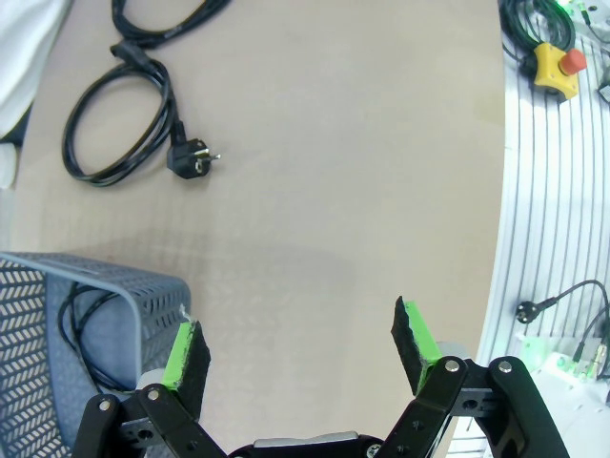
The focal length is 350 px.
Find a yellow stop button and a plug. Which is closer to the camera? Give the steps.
Yellow stop button: pixel (555, 70), depth ~ 40.6 cm
Plug: pixel (188, 159), depth ~ 30.8 cm
Compare the depths: 30.8 < 40.6
Closer to the camera: plug
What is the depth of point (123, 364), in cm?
33.7
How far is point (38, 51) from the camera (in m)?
0.317
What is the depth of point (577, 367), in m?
0.405
